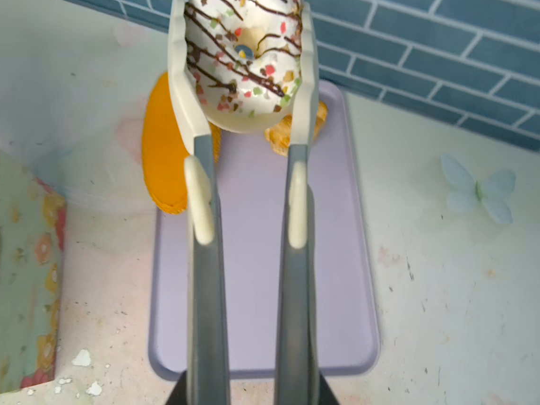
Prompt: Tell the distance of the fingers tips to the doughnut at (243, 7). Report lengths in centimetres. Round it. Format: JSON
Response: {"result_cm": 14}

